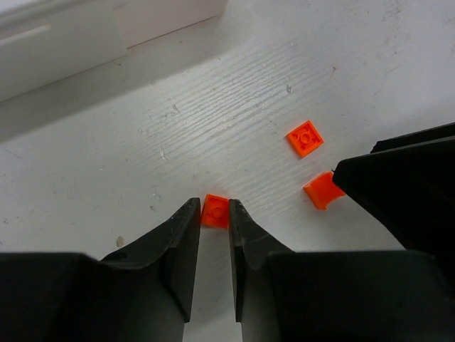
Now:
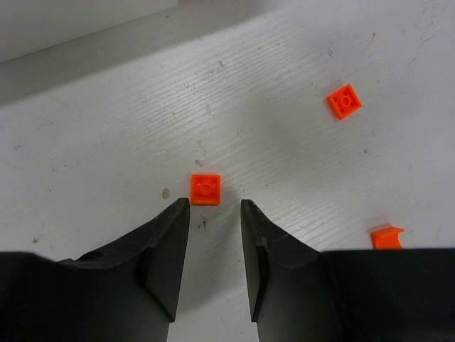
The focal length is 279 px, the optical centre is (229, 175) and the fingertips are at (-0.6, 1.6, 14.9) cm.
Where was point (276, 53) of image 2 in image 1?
[231, 93]
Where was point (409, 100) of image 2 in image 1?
[376, 133]
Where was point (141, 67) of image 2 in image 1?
[103, 111]
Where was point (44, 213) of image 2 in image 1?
out of view
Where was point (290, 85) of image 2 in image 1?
[247, 124]
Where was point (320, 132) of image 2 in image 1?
[282, 171]
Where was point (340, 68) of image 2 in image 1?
[300, 104]
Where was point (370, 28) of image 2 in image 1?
[329, 61]
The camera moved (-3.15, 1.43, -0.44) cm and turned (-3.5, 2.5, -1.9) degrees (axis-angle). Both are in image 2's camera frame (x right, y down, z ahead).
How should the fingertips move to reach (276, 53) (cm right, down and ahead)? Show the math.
In image 1: (231, 93)
Lens distortion: small
Corrected for the turn = (231, 93) rotated by (3.5, -2.5, 1.9) degrees = (222, 74)
Disparity in x = 222 - 276 = -54 px
Pixels from centre = 222 - 229 = -7 px
Depth = (focal length × move right - pixels from centre × move ahead) / disparity = (279 × (-3.15) - (-7) × (-0.44)) / (-54) = (-878.85 - 3.08) / (-54) = -881.93 / (-54) = 16.3 cm
Right of the camera = (x - centre x) × depth / focal length = (276 - 229) × 16.3 / 279 = 2.7 cm
Down from the camera = (y - centre y) × depth / focal length = (53 - 175) × 16.3 / 279 = -7.1 cm
From the fingertips = (right, down, depth) - fingertips = (2.7, -7.1, 16.3) - (-0.6, 1.6, 14.9) = (3.3, -8.7, 1.4) cm
Is that point where the fingertips would close? no
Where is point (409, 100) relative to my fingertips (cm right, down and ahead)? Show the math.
In image 1: (376, 133)
Lens distortion: small
Corrected for the turn = (376, 133) rotated by (3.5, -2.5, 1.9) degrees = (364, 121)
Disparity in x = 364 - 409 = -45 px
Pixels from centre = 364 - 229 = 135 px
Depth = (focal length × move right - pixels from centre × move ahead) / disparity = (279 × (-3.15) - 135 × (-0.44)) / (-45) = (-878.85 - (-59.4)) / (-45) = -819.45 / (-45) = 18.2 cm
Right of the camera ≈ 11.9 cm
Down from the camera ≈ -4.9 cm
From the fingertips = (right, down, depth) - fingertips = (11.9, -4.9, 18.2) - (-0.6, 1.6, 14.9) = (12.5, -6.5, 3.3) cm
Is that point where the fingertips would close? no
